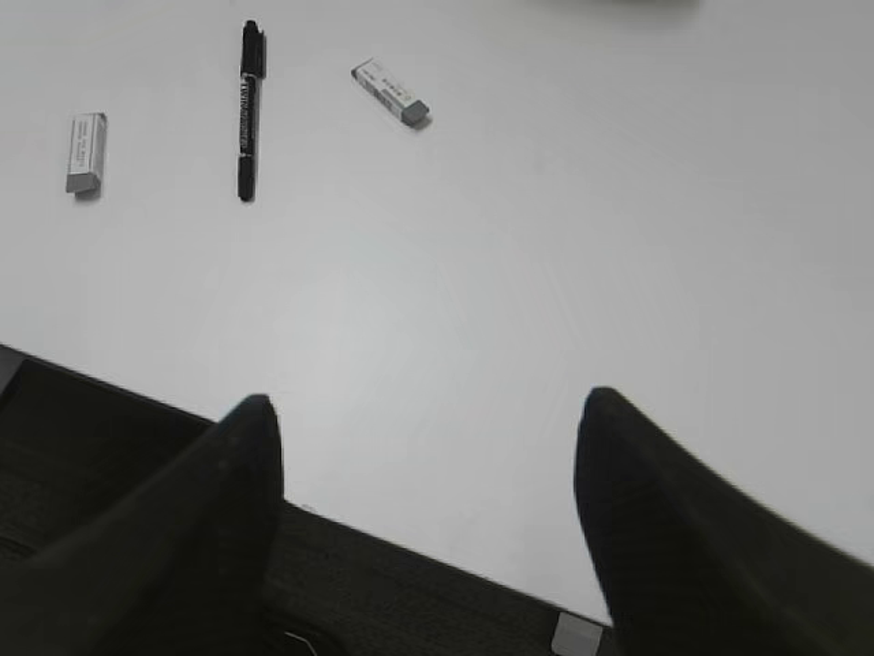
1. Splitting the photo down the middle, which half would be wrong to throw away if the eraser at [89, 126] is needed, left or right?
left
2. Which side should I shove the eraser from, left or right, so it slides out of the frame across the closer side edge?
right
